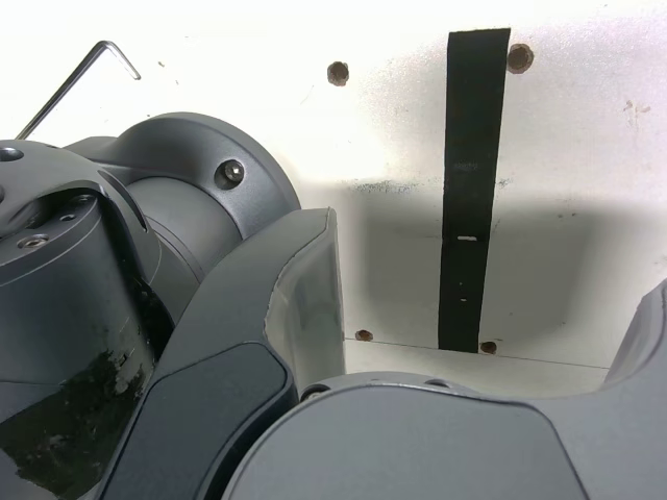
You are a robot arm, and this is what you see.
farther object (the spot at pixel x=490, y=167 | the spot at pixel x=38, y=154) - The spot at pixel x=490, y=167
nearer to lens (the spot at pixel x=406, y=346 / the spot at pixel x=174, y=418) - The spot at pixel x=174, y=418
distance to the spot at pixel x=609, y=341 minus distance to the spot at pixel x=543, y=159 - 3.4 cm
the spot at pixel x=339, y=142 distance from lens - 17.0 cm
